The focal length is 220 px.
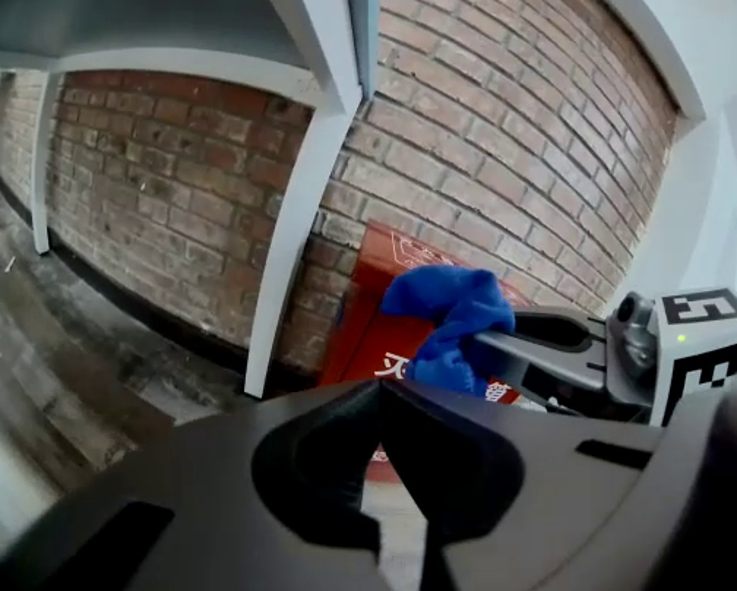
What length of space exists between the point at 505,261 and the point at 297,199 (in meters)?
0.46

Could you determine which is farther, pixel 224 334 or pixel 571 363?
pixel 224 334

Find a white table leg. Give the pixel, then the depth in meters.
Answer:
[297,217], 0.340 meters

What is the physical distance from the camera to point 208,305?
19.89 inches

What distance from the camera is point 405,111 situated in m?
0.32

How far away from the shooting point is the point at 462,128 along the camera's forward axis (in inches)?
12.94

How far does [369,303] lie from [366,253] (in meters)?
0.05

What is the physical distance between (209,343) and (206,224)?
1.055 ft

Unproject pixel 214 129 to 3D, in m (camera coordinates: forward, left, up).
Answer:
(0.321, 0.316, 0.323)

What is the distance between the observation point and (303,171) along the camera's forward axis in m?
0.30

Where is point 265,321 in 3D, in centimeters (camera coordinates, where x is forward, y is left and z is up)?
(43.3, 21.1, -5.5)

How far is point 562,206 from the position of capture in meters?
0.39

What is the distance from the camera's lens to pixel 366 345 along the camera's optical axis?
26.4 cm

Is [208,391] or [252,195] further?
[208,391]

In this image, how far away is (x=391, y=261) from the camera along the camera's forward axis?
0.24 meters

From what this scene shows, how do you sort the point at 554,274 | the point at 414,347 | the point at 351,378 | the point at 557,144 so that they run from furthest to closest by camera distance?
the point at 554,274, the point at 557,144, the point at 351,378, the point at 414,347

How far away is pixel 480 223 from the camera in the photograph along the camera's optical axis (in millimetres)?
415

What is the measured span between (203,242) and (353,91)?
43.6 cm
